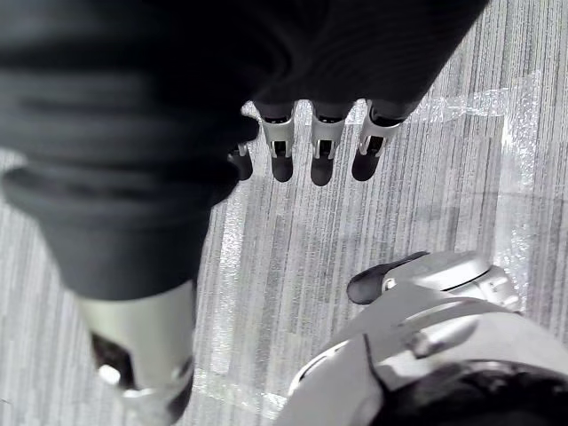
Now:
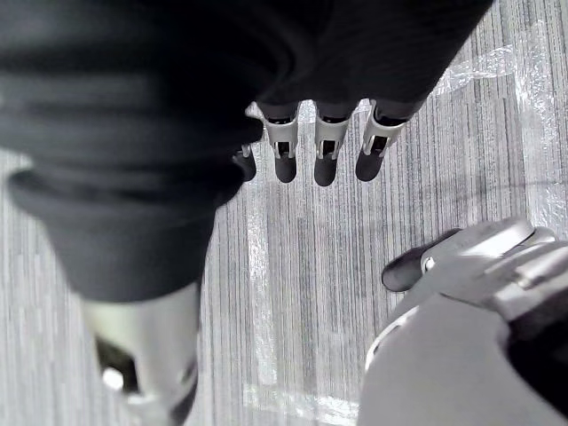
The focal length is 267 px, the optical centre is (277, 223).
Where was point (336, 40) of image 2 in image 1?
on the gripper
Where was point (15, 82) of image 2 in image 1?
on the gripper
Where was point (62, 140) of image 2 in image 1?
on the gripper
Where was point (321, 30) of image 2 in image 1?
on the gripper
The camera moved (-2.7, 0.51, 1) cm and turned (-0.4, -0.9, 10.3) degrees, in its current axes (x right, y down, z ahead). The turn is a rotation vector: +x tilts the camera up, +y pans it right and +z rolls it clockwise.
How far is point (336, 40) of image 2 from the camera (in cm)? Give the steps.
Match in image 1: it moves with the camera, so can't triangulate
Depth by eye: about 7.0 cm
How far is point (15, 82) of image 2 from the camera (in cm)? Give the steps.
Match in image 1: it moves with the camera, so can't triangulate
Depth by eye: about 4.6 cm
